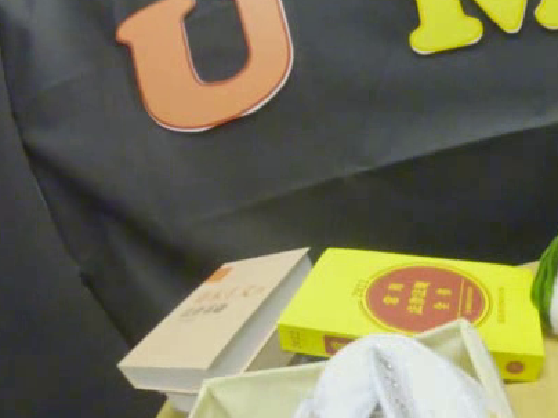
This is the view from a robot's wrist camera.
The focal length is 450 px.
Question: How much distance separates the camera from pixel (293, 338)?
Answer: Approximately 43.7 cm

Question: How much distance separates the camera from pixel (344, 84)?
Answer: Approximately 68.4 cm

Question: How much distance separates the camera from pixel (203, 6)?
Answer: Approximately 72.4 cm

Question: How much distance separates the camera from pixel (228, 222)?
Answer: Approximately 79.3 cm

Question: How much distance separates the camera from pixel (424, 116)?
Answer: Approximately 65.7 cm

